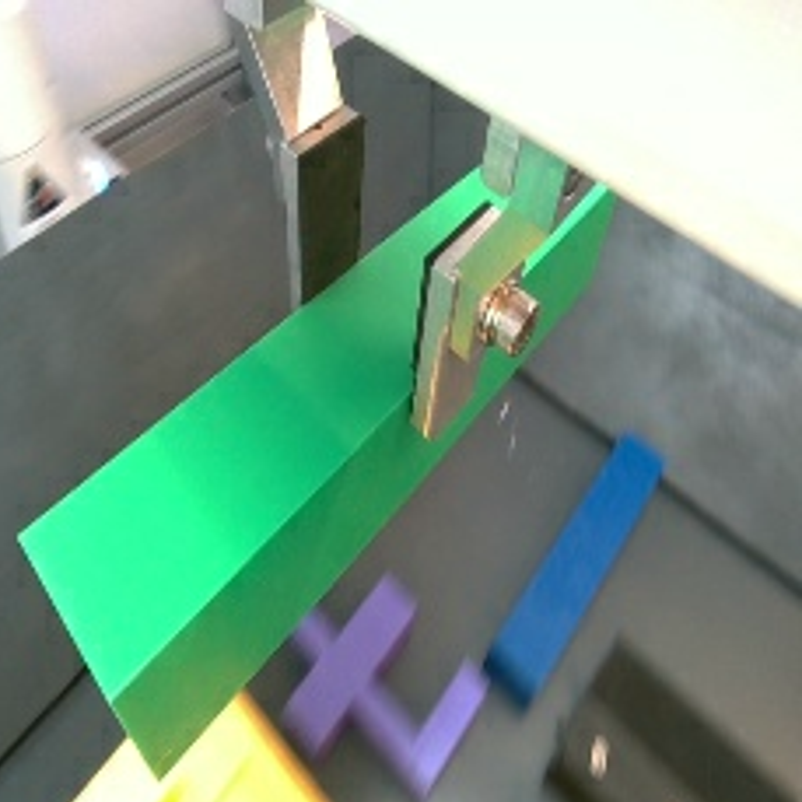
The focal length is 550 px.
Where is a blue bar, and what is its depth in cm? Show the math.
Position in the image: (548, 614)
Edge pixels: (506, 687), (643, 447)
Apparent span = sqrt((643 - 506)^2 + (687 - 447)^2) = 276 px
True span ≈ 19.8 cm
Distance from the camera = focal length * true span / apparent span = 550 * 19.8 / 276 = 39.5 cm
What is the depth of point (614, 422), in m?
0.498
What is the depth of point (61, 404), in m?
0.384
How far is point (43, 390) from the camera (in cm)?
37.8
